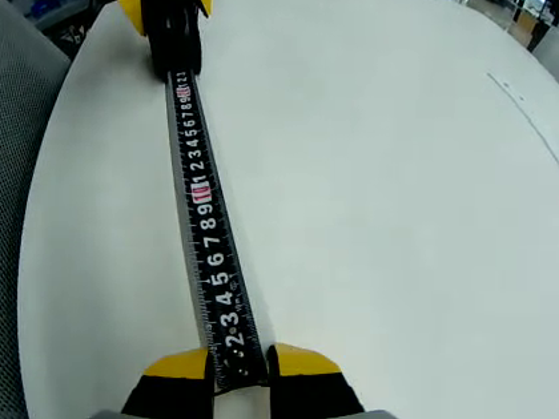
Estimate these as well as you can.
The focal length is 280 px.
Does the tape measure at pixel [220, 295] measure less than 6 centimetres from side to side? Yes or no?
Yes.
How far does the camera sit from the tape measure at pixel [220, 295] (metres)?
0.129 metres.
